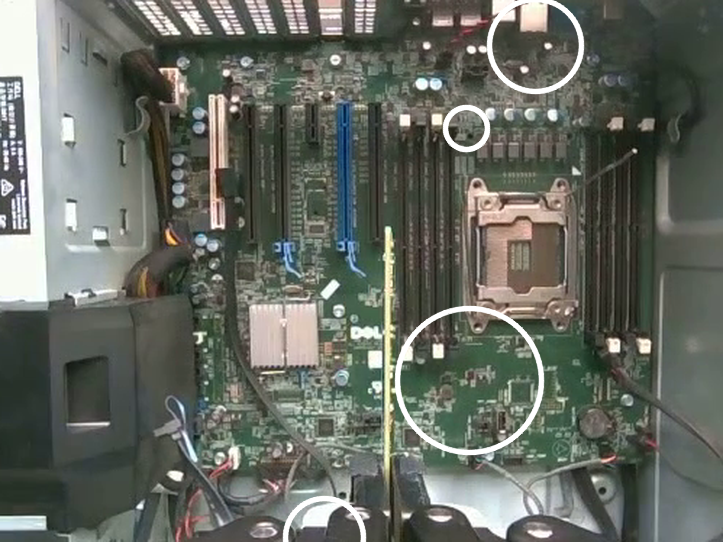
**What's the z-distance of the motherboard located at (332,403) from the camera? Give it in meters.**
0.384 meters

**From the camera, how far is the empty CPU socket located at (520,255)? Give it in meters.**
0.382 meters

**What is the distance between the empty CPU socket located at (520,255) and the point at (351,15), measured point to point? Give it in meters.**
0.186 meters

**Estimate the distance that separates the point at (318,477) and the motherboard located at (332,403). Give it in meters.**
0.052 meters

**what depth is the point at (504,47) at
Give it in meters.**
0.378 meters

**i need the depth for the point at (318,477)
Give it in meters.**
0.387 meters

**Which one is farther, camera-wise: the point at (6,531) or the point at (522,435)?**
the point at (522,435)

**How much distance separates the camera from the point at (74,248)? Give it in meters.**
0.261 meters

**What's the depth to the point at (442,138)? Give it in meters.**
0.377 meters

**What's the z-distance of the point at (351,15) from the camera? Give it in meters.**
0.338 meters

